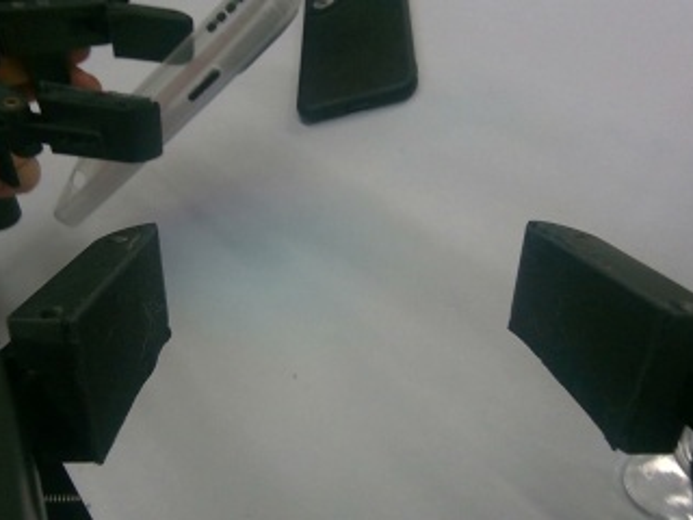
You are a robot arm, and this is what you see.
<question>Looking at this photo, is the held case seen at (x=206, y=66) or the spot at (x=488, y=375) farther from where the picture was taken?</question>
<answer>spot at (x=488, y=375)</answer>
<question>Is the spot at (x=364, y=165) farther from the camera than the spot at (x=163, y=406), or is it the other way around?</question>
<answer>spot at (x=364, y=165)</answer>
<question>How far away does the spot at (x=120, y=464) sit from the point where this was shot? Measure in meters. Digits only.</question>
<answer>0.221</answer>
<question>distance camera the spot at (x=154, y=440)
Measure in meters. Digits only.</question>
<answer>0.223</answer>
